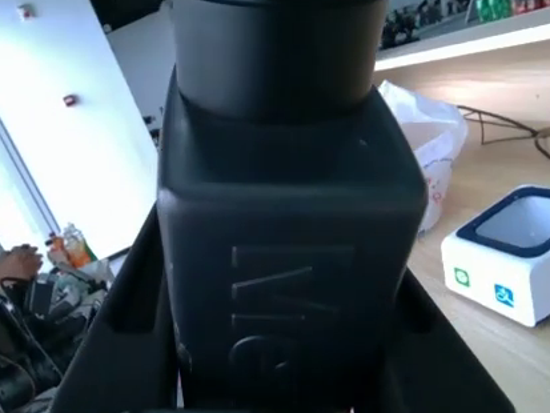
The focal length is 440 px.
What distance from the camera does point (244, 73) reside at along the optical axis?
0.200ft

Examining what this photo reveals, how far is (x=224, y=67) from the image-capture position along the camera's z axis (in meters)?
0.06

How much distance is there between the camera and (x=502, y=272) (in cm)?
36.8

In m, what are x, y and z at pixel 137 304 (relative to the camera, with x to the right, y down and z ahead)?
(-0.027, 0.019, 0.083)

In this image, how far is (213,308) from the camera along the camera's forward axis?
2.63 inches

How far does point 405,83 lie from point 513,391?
892 millimetres

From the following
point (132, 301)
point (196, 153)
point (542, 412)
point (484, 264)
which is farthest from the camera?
point (484, 264)

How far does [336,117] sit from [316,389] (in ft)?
0.16

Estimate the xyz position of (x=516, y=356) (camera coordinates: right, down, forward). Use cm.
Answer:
(18.0, 11.3, 34.5)

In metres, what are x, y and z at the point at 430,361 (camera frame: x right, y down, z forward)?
(0.027, 0.027, 0.078)

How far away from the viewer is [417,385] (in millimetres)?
73

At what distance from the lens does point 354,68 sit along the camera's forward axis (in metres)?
0.06

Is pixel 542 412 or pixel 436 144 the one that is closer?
pixel 542 412

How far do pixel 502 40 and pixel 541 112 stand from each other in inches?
6.65

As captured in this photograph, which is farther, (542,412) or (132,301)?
(542,412)

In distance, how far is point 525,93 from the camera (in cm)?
79.6

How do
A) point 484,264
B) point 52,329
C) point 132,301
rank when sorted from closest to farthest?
1. point 132,301
2. point 484,264
3. point 52,329

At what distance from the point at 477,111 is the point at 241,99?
0.88m

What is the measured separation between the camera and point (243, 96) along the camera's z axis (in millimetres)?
63

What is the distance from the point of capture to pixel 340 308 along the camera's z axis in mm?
69

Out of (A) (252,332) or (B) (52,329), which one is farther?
(B) (52,329)

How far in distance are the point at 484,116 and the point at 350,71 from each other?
0.92 metres
